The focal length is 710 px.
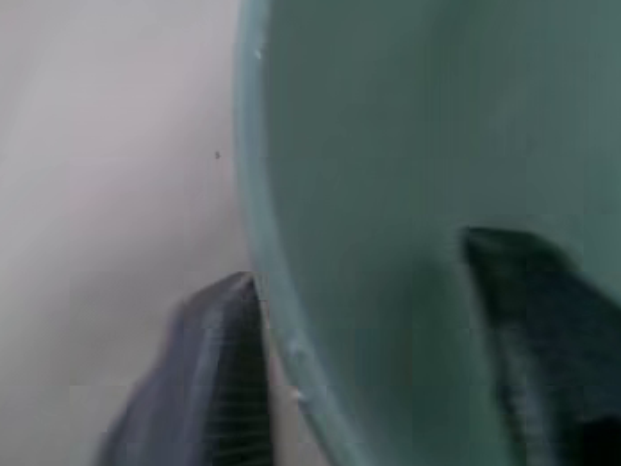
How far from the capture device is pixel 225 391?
7.1cm

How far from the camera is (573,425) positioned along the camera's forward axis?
6.6 cm

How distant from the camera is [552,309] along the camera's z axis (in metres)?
0.076

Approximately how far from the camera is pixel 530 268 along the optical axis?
0.267ft

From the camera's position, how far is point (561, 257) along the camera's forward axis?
0.083 m

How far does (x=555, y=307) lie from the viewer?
7.7cm

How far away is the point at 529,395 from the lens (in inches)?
2.77
